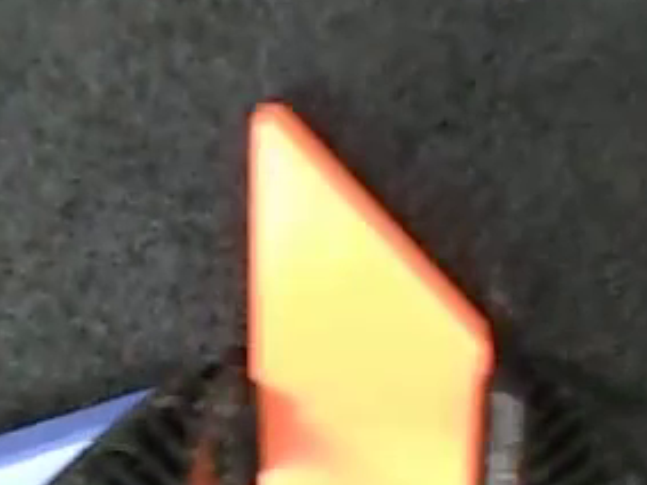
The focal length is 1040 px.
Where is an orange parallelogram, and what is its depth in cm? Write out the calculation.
Location: (357, 330)
Opposite edges: (259, 403), (485, 403)
Apparent size = 485 − 259 = 226 px
Actual size ≈ 2.6 cm
Distance = focal length × actual size / apparent size = 1040 × 2.6 / 226 = 12.0 cm
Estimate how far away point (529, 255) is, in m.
0.116
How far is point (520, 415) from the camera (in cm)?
11.5
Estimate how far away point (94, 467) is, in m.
0.103
